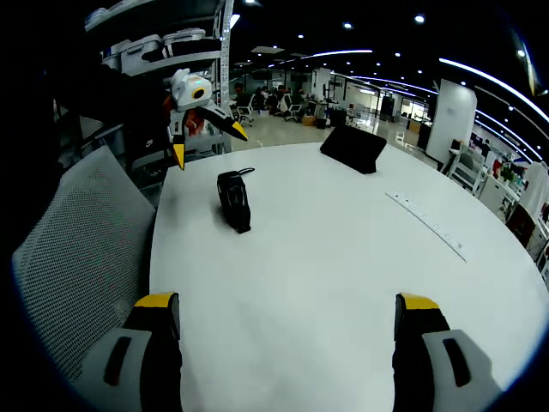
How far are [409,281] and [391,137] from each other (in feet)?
17.283

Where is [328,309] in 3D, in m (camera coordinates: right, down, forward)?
(0.063, 0.132, 0.212)

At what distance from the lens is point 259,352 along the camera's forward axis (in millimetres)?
164

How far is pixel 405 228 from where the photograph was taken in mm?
347

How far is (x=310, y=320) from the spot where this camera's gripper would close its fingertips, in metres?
0.112

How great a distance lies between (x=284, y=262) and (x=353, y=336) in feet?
0.503

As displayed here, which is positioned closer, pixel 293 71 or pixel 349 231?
pixel 349 231

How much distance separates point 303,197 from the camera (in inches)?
16.62

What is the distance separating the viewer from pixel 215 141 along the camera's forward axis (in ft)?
3.367

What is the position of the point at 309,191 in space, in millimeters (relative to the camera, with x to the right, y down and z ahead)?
(68, -47, 445)

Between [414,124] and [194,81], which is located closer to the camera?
[194,81]

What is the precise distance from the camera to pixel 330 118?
411.2 centimetres

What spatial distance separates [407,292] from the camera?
0.726ft

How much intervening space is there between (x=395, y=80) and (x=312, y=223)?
22.685 ft

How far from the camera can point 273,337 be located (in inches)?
7.10

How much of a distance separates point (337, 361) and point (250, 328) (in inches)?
4.52

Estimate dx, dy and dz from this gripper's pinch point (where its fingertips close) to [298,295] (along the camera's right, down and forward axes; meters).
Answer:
(0.019, 0.054, 0.105)

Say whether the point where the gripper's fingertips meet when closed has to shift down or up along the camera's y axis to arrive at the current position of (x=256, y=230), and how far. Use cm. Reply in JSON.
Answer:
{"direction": "up", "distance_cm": 2.6}

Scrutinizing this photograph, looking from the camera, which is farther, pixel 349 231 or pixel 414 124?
pixel 414 124

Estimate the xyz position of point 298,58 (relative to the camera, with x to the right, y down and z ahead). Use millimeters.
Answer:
(607, -5311, 4701)

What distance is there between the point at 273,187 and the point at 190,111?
271mm

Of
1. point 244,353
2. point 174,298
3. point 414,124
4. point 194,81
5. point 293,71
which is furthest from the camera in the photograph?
point 293,71

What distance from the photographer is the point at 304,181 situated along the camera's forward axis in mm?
488

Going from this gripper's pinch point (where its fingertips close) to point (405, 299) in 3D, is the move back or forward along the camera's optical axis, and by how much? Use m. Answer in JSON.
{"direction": "back", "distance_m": 0.038}

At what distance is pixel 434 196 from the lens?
48.4 centimetres

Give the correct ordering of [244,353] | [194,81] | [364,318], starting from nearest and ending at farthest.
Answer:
[244,353], [364,318], [194,81]

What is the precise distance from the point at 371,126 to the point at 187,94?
5.438 m
